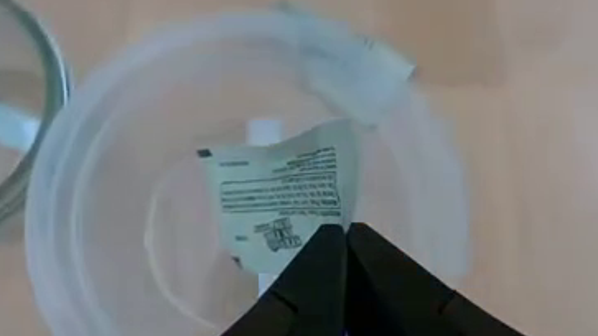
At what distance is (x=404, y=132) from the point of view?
7.73 inches

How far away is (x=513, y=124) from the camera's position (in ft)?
0.668

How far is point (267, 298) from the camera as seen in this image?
7.2 cm

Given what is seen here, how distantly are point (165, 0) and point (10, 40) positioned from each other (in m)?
0.057

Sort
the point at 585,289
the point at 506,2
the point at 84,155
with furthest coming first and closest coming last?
the point at 506,2 → the point at 585,289 → the point at 84,155

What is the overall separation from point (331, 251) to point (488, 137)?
5.19 inches

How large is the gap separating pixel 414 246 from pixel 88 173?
111mm

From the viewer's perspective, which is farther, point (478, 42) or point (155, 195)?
point (478, 42)

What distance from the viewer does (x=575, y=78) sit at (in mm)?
211

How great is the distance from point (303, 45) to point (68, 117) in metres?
0.063

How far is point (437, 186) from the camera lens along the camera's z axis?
193mm

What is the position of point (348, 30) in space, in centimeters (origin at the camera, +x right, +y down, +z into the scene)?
(1.9, -5.2, 20.2)

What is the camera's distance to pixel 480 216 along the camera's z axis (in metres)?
0.194

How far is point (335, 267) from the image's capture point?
83 mm

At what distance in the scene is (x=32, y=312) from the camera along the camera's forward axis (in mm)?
167

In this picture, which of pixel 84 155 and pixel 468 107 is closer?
pixel 84 155

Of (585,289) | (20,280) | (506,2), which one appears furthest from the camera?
(506,2)

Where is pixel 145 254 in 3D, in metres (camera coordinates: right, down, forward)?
(-0.050, 0.028, 0.173)

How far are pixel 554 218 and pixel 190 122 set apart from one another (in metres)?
0.136

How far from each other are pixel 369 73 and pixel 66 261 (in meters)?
0.092

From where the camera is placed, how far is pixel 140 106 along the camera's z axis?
5.25 inches

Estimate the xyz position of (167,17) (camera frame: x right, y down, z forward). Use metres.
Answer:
(-0.049, -0.056, 0.194)
